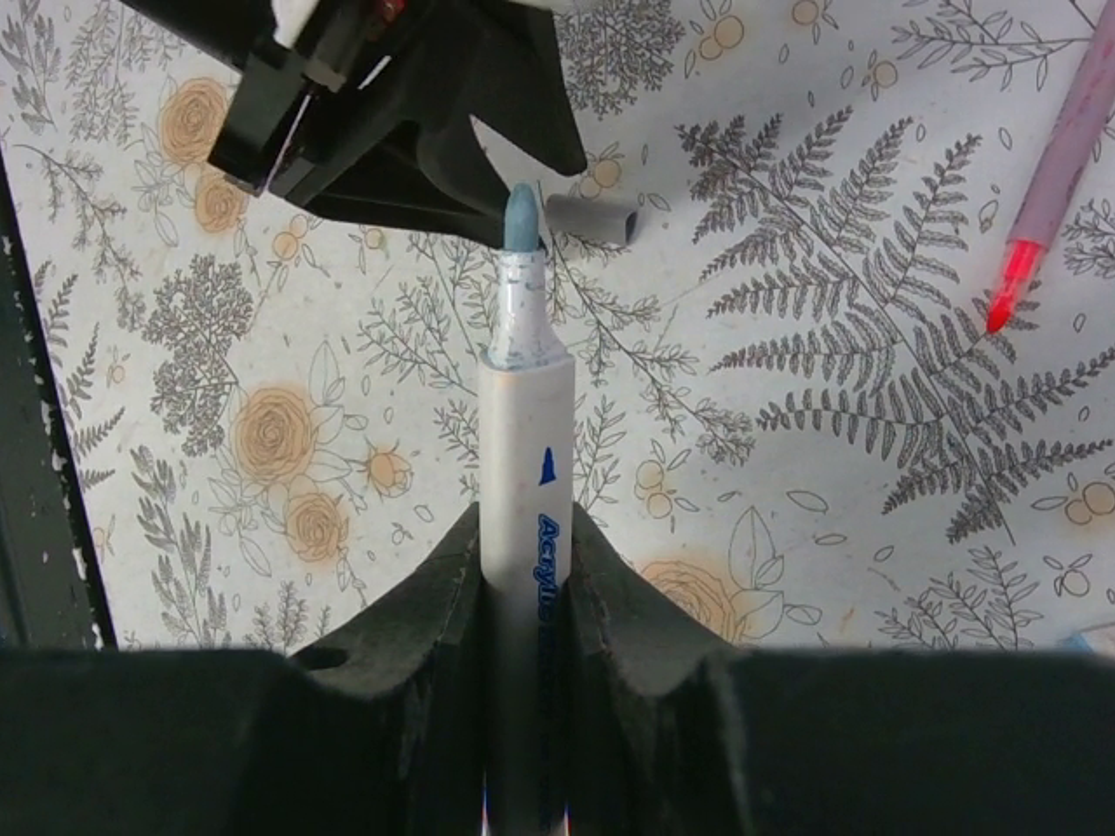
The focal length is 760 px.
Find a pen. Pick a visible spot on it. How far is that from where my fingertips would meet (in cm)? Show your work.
Where the fingertips would meet: at (525, 519), depth: about 14.9 cm
Pen: at (525, 392), depth: about 8.9 cm
Forward = object depth - fingertip depth = 8.9 - 14.9 = -6.0 cm
Right of the fingertips: about 0.0 cm
Down from the fingertips: about -2.2 cm
Total distance = sqrt(forward^2 + right^2 + down^2) = sqrt((-6.0)^2 + 0.0^2 + (-2.2)^2) = 6.4 cm
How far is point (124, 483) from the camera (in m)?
0.329
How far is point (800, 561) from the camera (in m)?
0.231
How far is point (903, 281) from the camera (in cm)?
22.6
